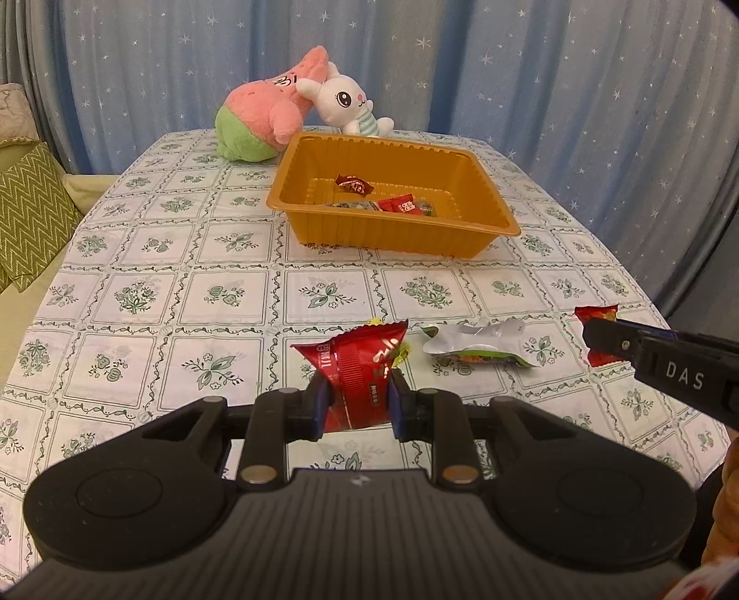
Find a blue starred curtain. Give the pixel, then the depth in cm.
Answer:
[554,69], 65.9 cm

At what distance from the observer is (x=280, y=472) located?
62 mm

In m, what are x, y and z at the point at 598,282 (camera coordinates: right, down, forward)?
(0.332, -0.014, 0.397)

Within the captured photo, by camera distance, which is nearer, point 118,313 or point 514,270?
point 118,313

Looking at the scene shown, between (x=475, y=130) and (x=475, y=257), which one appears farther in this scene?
(x=475, y=130)

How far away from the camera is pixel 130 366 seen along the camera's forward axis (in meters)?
0.241

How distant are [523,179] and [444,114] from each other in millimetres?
325

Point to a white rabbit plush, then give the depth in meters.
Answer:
(347,104), 0.510 meters

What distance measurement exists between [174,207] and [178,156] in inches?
8.19

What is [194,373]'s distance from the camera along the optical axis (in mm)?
249

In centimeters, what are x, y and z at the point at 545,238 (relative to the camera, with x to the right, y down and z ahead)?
(27.5, -7.9, 45.5)

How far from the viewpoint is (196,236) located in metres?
0.374

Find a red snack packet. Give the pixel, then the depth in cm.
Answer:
(358, 369), 13.6 cm

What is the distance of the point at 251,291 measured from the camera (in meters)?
0.321

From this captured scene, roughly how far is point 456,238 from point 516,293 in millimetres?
92

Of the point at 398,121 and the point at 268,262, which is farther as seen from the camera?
the point at 398,121

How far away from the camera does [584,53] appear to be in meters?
0.583

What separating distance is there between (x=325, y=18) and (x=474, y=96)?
1.383 ft

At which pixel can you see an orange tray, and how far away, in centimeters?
(393,231), 35.4 centimeters

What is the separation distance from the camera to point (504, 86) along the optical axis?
703mm

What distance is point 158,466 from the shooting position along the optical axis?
0.182 ft
